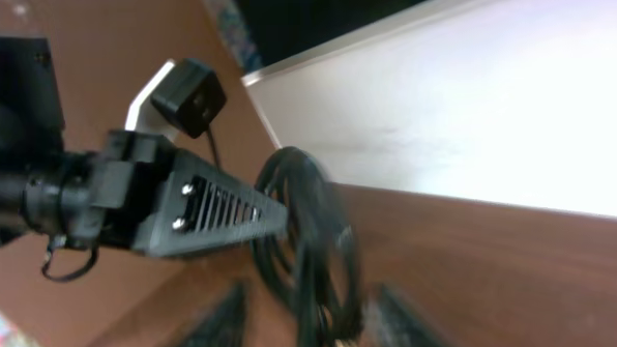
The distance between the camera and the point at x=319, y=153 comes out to 1007mm.
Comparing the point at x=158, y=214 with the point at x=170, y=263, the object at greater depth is the point at x=170, y=263.
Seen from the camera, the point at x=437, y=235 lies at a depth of 644mm.
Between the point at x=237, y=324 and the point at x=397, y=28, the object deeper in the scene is the point at x=397, y=28.
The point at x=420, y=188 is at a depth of 777mm.
